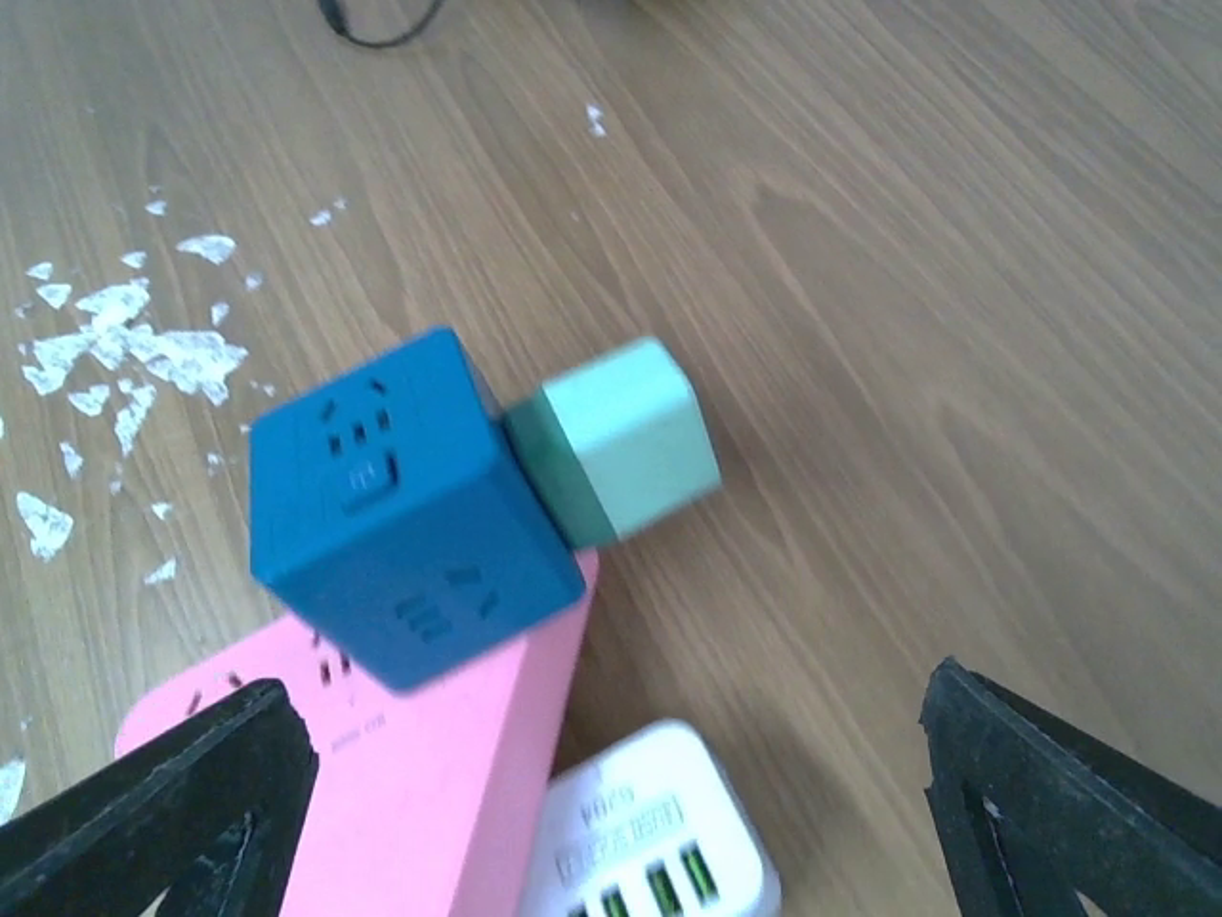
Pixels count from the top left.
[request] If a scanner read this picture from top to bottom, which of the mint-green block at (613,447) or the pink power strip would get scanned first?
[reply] The mint-green block.
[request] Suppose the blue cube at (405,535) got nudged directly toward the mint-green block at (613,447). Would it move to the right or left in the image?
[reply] Right.
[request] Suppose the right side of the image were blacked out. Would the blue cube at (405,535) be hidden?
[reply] No.
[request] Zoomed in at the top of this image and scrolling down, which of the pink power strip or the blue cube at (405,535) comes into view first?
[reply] The blue cube.
